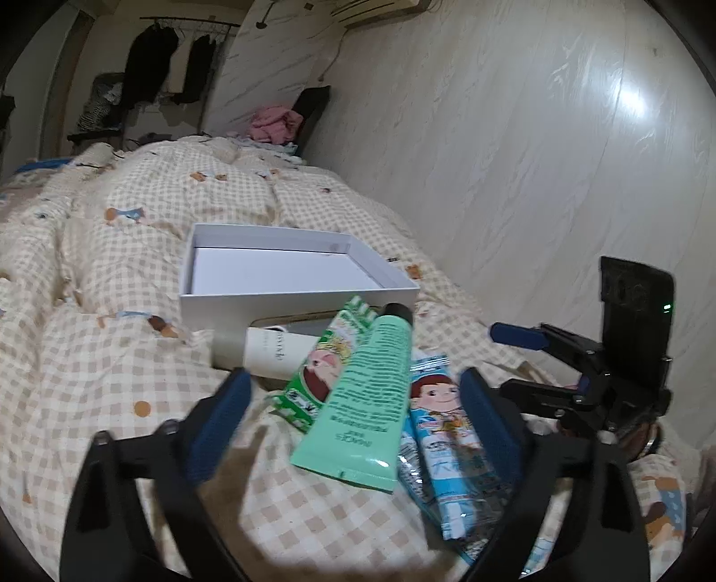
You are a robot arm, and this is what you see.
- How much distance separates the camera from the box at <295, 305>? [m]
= 0.252
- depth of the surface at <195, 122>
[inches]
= 69.0
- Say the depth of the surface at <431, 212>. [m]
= 0.857
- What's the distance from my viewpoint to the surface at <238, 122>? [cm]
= 161.9
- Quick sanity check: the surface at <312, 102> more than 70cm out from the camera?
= Yes.
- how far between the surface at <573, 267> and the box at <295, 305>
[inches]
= 24.9
